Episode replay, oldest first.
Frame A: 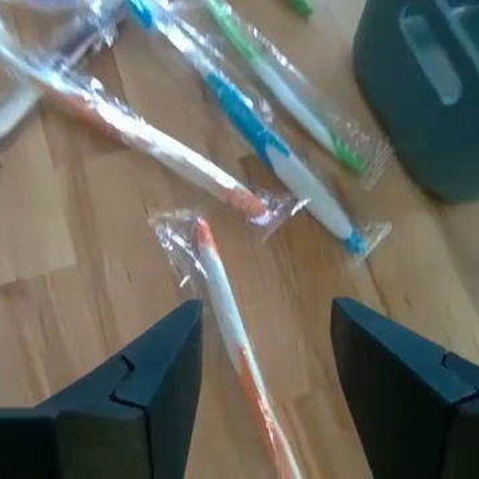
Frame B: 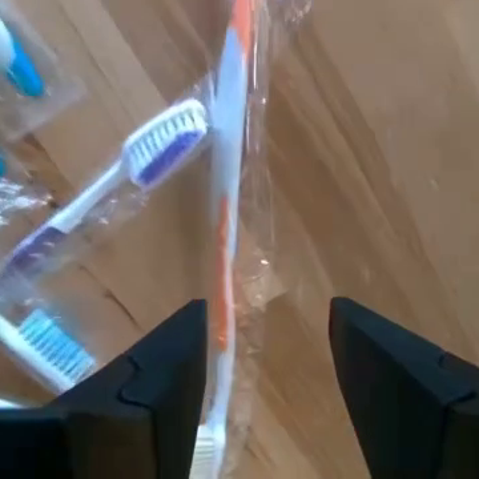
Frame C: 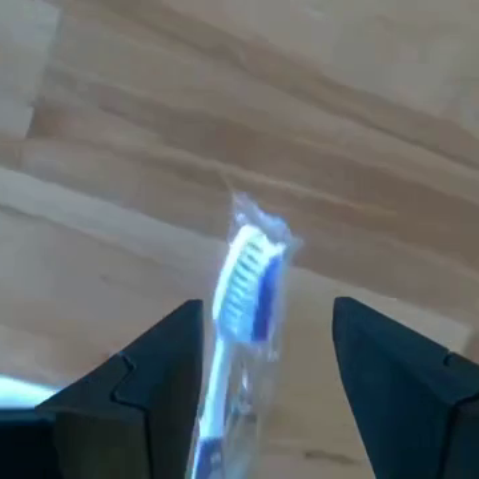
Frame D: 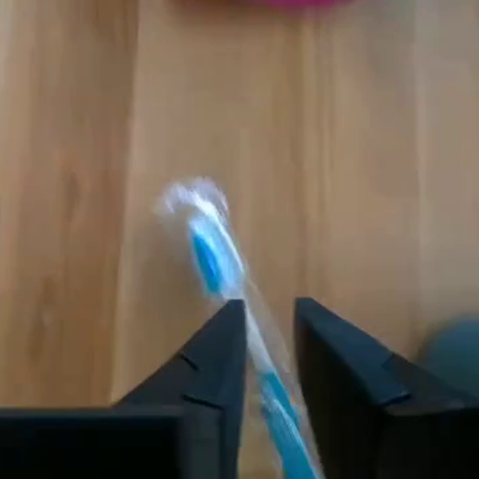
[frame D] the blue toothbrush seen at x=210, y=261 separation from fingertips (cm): 5.1
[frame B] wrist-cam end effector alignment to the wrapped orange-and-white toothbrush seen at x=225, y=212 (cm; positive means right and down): (-1.4, -1.2)
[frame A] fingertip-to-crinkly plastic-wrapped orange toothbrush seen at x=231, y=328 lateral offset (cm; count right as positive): -1.2
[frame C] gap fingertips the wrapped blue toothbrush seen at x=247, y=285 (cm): 1.8
